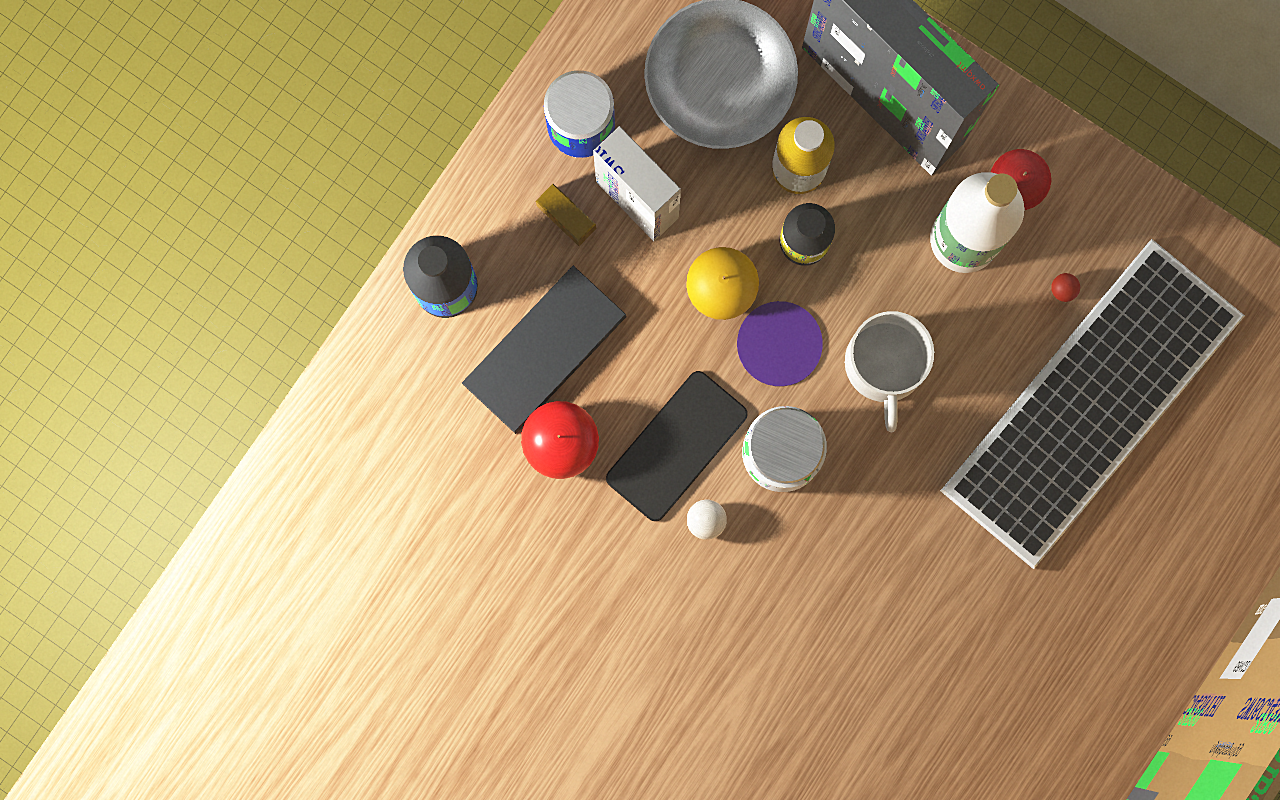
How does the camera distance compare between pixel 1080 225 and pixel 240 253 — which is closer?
pixel 1080 225

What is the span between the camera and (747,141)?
286.6 centimetres

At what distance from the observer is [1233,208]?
353.0 centimetres

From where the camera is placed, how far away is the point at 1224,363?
2.885 meters

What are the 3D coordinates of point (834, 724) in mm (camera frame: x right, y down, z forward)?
(208, 347, 2846)

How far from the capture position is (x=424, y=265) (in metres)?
2.713

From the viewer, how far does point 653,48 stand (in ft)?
9.449

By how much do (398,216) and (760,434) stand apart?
91.5 cm

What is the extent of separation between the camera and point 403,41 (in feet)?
11.662

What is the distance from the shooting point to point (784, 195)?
9.528 feet

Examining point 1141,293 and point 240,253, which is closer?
point 1141,293

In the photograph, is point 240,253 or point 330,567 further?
point 240,253

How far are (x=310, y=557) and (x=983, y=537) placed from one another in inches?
28.54

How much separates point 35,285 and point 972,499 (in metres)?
1.360

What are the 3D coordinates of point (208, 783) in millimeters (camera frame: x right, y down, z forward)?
(-460, 409, 2841)

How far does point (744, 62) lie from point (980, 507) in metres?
0.549

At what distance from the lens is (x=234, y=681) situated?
112.27 inches
